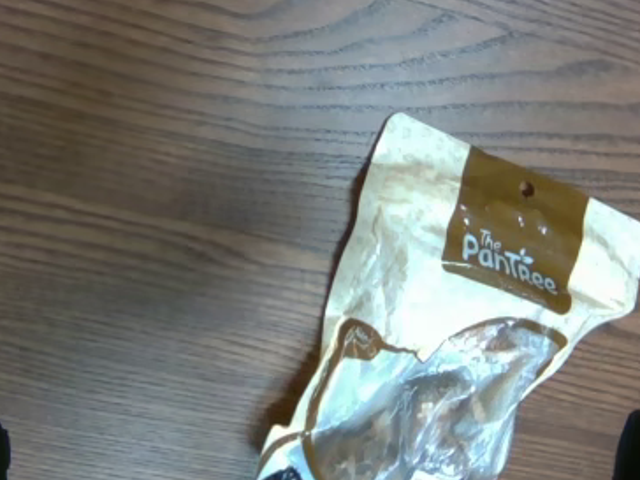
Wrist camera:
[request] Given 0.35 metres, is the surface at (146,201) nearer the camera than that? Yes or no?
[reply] yes
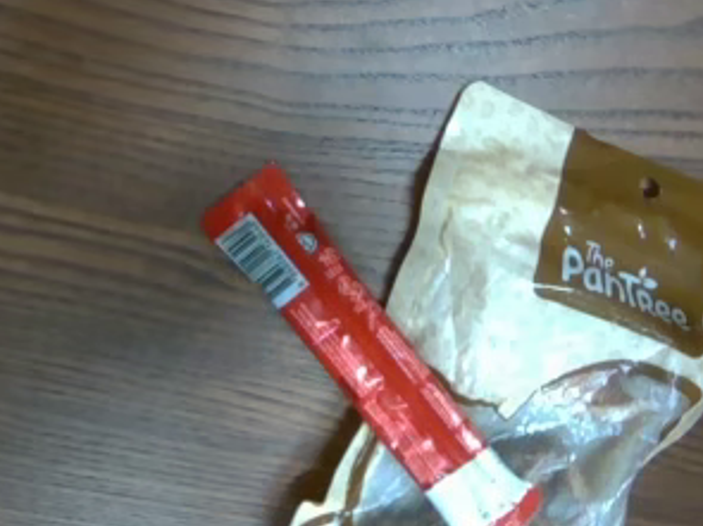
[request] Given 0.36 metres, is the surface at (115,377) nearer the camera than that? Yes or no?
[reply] yes
